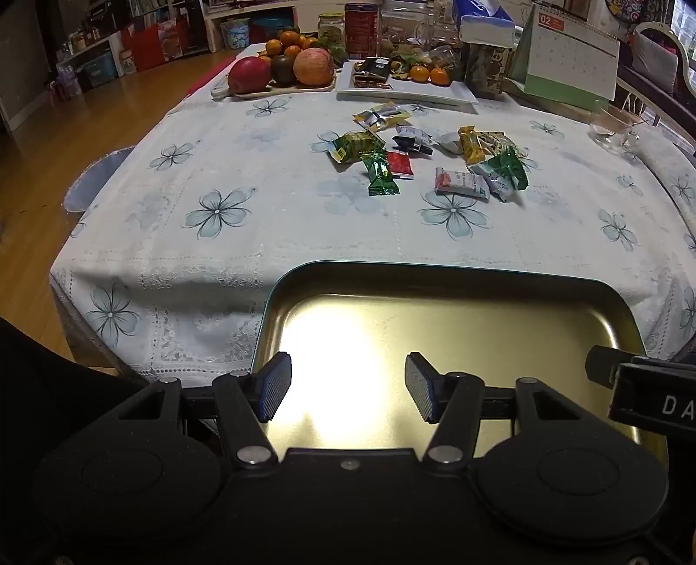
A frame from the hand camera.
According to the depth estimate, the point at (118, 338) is 11.2 in from the camera.
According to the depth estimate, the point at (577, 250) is 11.7 in from the camera.
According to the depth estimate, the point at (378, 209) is 12.8 in from the camera.
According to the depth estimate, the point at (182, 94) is 54.4 in from the camera.
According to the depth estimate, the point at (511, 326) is 9.4 in from the camera.
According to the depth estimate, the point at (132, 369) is 10.8 in from the camera.
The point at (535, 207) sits 13.2 in from the camera.
